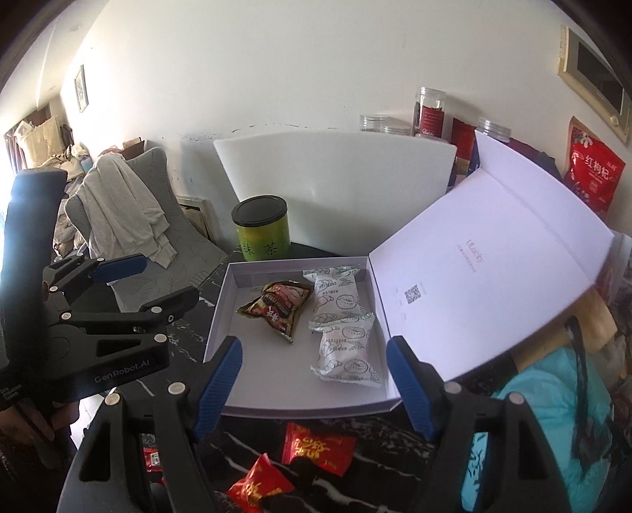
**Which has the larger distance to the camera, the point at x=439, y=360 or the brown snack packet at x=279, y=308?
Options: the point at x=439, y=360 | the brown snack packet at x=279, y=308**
the brown snack packet at x=279, y=308

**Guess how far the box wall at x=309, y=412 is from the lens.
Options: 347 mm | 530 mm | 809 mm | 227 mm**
227 mm

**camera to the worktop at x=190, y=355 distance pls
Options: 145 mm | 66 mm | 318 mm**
318 mm

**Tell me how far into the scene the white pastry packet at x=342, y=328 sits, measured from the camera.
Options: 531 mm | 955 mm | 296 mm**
296 mm

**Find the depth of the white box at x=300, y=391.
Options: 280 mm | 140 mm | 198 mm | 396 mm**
280 mm

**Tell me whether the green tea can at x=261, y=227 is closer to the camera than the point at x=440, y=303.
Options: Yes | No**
No

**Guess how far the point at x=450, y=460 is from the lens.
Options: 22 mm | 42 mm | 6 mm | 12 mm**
42 mm

